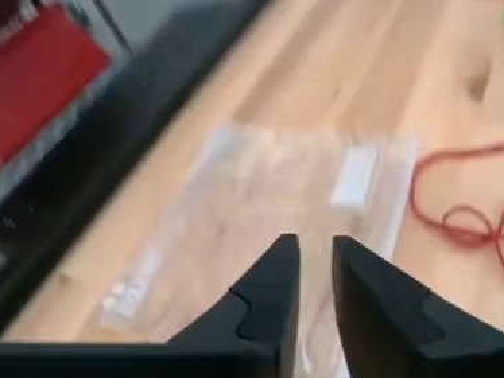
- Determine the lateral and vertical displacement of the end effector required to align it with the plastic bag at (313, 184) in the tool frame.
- Right: 9 mm, down: 36 mm
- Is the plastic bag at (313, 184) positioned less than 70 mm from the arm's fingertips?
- No
